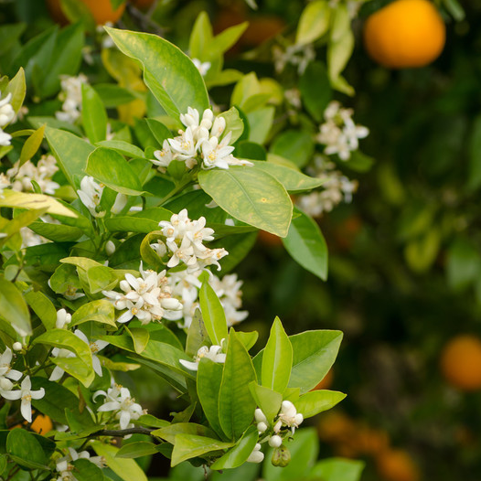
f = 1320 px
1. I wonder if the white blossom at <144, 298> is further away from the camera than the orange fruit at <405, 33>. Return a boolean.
false
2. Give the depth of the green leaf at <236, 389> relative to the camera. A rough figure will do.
77 cm
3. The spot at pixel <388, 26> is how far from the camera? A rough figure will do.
129 cm
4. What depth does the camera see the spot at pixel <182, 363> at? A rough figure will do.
79 cm
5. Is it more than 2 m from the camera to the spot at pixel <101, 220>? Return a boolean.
false
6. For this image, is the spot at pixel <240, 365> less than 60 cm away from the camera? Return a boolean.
false
